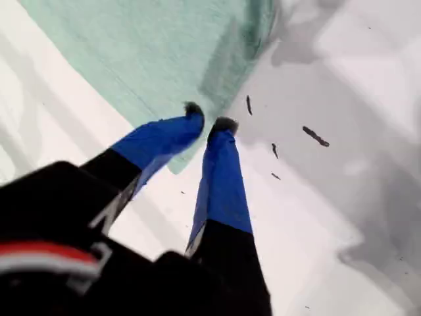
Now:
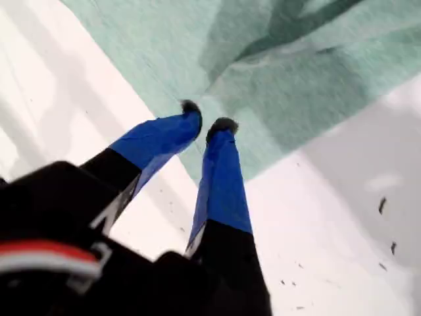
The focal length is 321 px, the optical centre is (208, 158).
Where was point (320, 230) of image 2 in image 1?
[255, 187]
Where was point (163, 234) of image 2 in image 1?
[137, 231]
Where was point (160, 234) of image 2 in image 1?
[134, 232]
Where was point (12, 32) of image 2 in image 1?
out of view
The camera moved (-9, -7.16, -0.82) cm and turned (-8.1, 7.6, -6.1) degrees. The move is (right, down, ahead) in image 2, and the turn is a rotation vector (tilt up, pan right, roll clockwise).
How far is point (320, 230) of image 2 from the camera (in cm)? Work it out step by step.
Match in image 1: (255, 187)
Lens distortion: small
Corrected for the turn = (255, 187) rotated by (8.1, -7.6, 6.1) degrees = (211, 144)
Shift in x = 211 - 320 = -109 px
Pixels from centre = 211 - 208 = 3 px
Depth = (focal length * move right - pixels from centre * move ahead) / shift = (321 * (-9) - 3 * (-0.82)) / (-109) = (-2889 - (-2.46)) / (-109) = -2886.54 / (-109) = 26.5 cm
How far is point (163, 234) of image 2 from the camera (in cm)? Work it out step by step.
Match in image 1: (137, 231)
Lens distortion: small
Corrected for the turn = (137, 231) rotated by (8.1, -7.6, 6.1) degrees = (87, 176)
Shift in x = 87 - 163 = -76 px
Pixels from centre = 87 - 208 = -121 px
Depth = (focal length * move right - pixels from centre * move ahead) / shift = (321 * (-9) - (-121) * (-0.82)) / (-76) = (-2889 - 99.22) / (-76) = -2988.22 / (-76) = 39.3 cm
